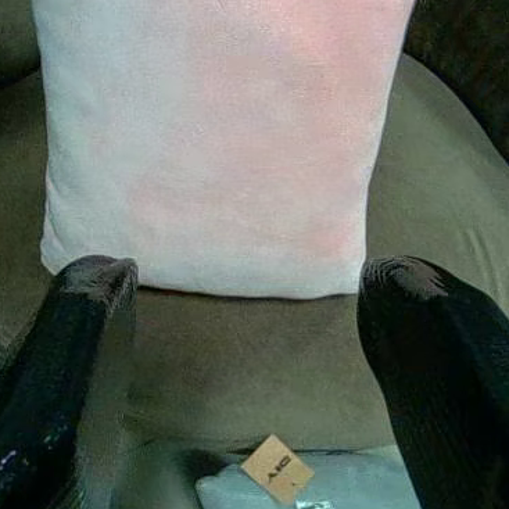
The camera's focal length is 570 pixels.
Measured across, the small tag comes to 1.7 inches.
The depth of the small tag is 17.6 inches.
